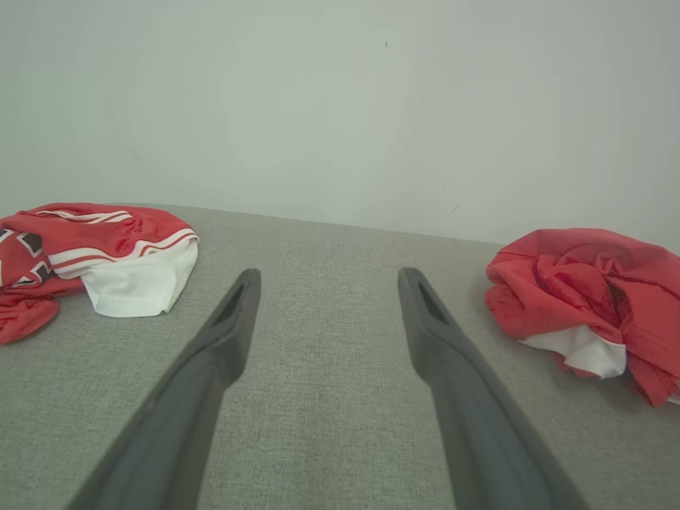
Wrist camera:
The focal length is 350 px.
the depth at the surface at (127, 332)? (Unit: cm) 24.7 centimetres.
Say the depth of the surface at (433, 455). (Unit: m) 0.204 metres.
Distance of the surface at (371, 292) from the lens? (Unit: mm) 333 millimetres.
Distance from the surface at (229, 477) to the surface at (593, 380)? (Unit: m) 0.280 metres.
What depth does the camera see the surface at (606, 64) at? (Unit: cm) 57.8 centimetres.
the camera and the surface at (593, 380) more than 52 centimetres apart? No.
